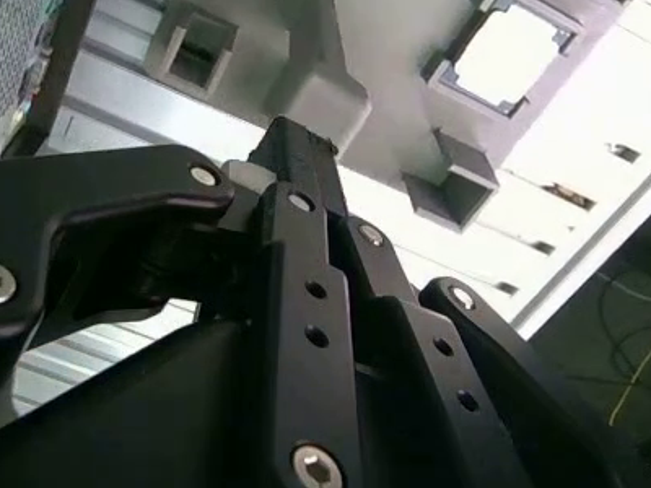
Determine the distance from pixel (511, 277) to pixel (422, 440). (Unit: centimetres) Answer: approx. 39.9 cm
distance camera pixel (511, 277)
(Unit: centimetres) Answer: approx. 46.5 cm
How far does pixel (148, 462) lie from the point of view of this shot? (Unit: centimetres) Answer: approx. 6.5 cm
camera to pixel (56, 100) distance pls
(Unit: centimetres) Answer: approx. 34.5 cm
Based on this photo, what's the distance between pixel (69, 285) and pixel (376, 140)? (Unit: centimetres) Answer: approx. 30.9 cm
